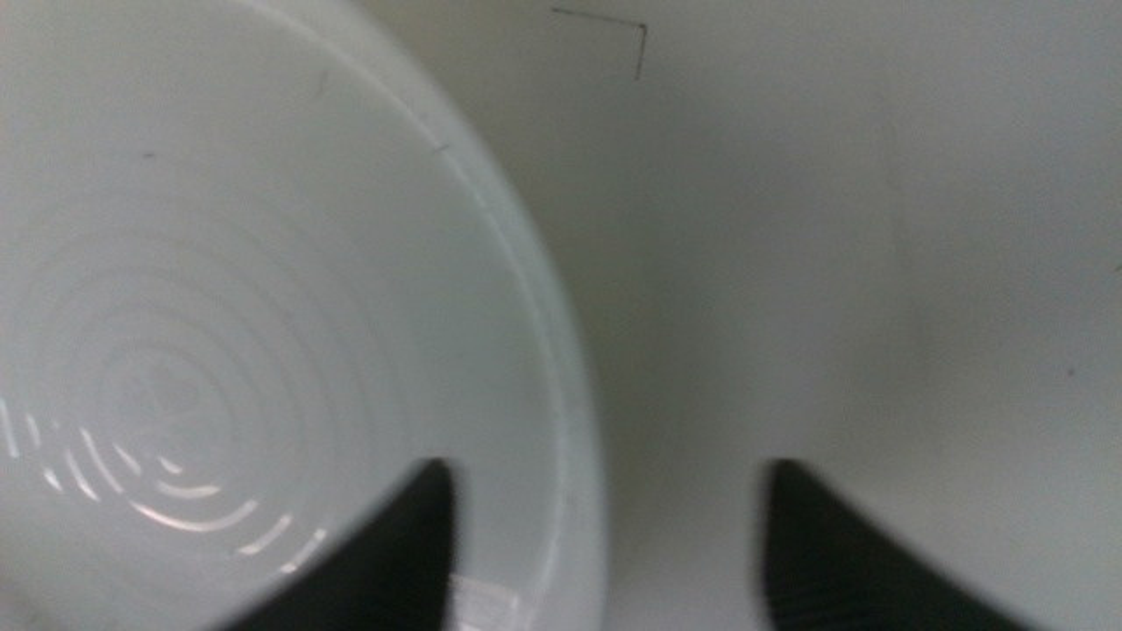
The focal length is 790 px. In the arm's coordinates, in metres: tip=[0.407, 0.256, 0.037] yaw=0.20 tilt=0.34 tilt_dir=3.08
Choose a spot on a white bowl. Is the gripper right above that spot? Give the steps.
White bowl: at (286, 326)
Spot straight below the gripper: (644, 456)
Offset right in the picture ~ -0.069 m
Offset up in the picture ~ 0.019 m
Picture right, in the arm's axes = (cos(yaw), sin(yaw)) = (cos(0.20), sin(0.20)) = (0.980, 0.199)
Picture up, in the arm's axes = (-sin(yaw), cos(yaw)) = (-0.199, 0.980)
Move = offset right * picture right + offset up * picture up = -0.069 * (0.980, 0.199) + 0.019 * (-0.199, 0.980) = (-0.071, 0.005) m
Goal = tip + move = (0.407, 0.256) + (-0.071, 0.005) = (0.336, 0.261) m
Distance to move = sqrt((-0.071)**2 + 0.005**2) = 0.071 m
Lined up (within 0.02 m)? 0.071 >= 0.02, so no
